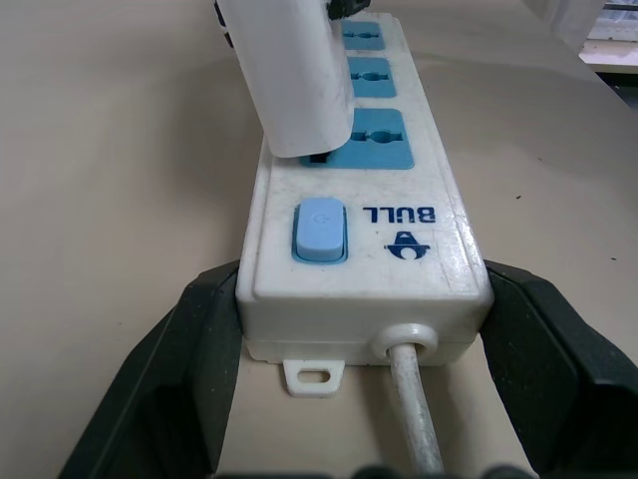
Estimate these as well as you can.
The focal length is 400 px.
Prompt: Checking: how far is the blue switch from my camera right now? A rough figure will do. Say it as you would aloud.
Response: nine centimetres

